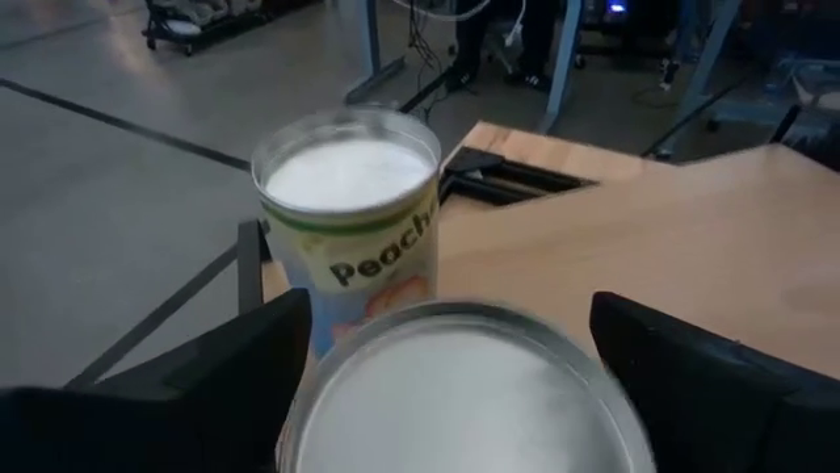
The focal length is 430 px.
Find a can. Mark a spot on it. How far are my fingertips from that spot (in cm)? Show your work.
Where the fingertips would meet: at (462, 315), depth ≈ 11.0 cm
Can: at (460, 389), depth ≈ 8.2 cm
Forward = object depth - fingertip depth = 8.2 - 11.0 = -2.8 cm
Right of the fingertips ≈ -0.3 cm
Down from the fingertips ≈ 1.0 cm
Total distance = √(forward² + right² + down²) = √((-2.8)² + (-0.3)² + 1.0²) = 3.0 cm
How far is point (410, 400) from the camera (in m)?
0.08
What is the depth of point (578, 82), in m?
2.66
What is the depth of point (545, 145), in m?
0.61
